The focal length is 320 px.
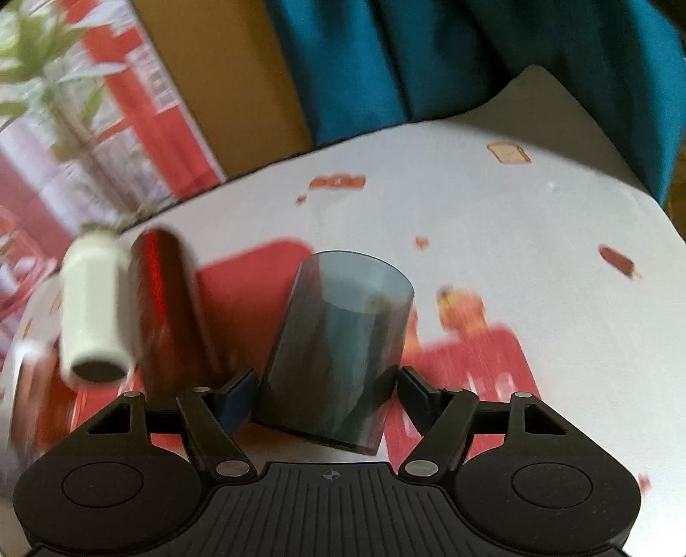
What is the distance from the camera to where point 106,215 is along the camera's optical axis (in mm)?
529

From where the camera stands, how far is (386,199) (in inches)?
9.91

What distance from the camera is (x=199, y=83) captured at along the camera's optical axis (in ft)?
1.218

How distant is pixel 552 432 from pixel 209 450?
86 millimetres

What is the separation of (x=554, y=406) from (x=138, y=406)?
0.597 feet

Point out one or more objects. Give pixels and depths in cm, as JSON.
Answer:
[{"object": "translucent blue-grey cup", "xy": [343, 343], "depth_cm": 11.2}, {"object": "blue curtain", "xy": [472, 56], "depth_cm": 24.4}, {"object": "white tumbler", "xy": [92, 309], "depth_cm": 19.6}]

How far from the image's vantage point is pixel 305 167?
0.317m

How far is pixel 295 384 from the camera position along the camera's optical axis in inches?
4.28

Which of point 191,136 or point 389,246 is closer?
point 389,246

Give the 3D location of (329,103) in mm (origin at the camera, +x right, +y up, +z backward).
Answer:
(-7, 216, -306)

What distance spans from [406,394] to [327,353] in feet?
0.113

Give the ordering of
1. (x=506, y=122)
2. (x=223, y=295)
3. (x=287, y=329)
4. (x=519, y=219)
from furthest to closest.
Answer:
1. (x=506, y=122)
2. (x=223, y=295)
3. (x=519, y=219)
4. (x=287, y=329)

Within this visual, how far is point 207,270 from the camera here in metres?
0.265

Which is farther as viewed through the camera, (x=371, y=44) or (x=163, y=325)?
(x=371, y=44)

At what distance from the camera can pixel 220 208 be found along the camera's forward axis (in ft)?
1.048

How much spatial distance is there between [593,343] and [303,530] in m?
0.186

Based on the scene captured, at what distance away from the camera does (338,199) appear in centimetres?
26.9

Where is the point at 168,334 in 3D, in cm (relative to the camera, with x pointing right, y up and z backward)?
(-9.6, -2.1, -16.4)
